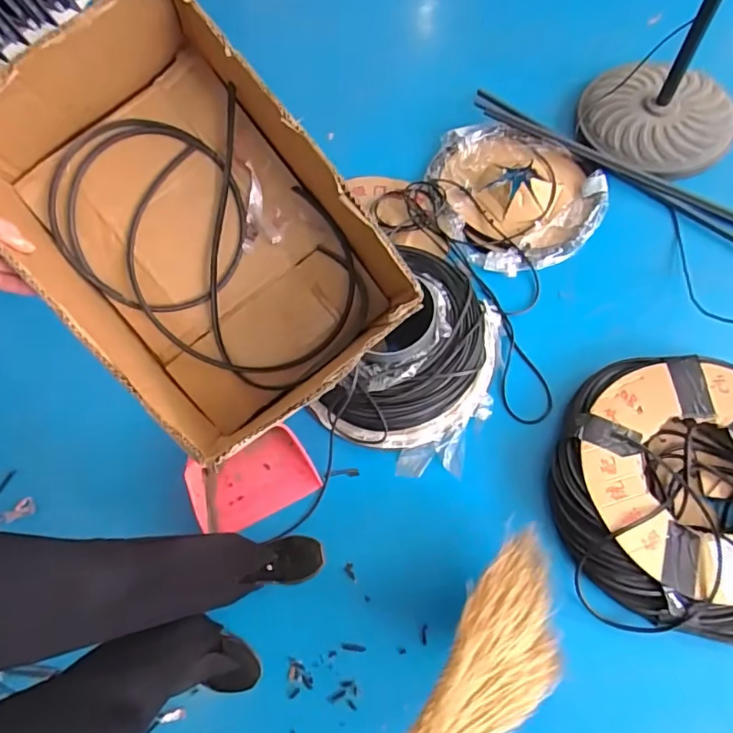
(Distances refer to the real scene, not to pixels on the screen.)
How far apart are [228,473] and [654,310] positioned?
102.8cm

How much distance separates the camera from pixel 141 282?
56.5 centimetres

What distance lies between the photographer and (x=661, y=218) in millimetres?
1304

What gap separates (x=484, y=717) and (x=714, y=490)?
2.178ft

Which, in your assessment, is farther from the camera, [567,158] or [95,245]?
[567,158]

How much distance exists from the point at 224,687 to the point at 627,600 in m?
0.779

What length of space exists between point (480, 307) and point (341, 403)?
1.228 ft

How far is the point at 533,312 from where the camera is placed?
123.7 cm

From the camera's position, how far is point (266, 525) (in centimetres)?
113.2

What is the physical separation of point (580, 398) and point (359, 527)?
0.545m

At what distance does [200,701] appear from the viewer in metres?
1.003

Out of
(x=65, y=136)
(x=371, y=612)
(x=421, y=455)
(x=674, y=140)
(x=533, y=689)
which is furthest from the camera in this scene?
(x=674, y=140)

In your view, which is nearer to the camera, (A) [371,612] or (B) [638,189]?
(A) [371,612]

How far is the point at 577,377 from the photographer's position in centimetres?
114.5

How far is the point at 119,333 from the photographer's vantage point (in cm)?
58.7

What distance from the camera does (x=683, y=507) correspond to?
999 mm

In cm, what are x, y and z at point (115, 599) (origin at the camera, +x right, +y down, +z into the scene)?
(-31.0, 28.9, 64.6)

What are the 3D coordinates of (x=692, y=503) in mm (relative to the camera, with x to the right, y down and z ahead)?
(636, 266, 1017)

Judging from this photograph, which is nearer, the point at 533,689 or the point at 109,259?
the point at 109,259

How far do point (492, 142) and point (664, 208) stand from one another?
1.552 feet

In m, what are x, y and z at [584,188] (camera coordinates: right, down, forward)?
(0.558, -0.457, 1.338)

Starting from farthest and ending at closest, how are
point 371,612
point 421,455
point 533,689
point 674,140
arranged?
point 674,140
point 421,455
point 371,612
point 533,689

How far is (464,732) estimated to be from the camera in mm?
688
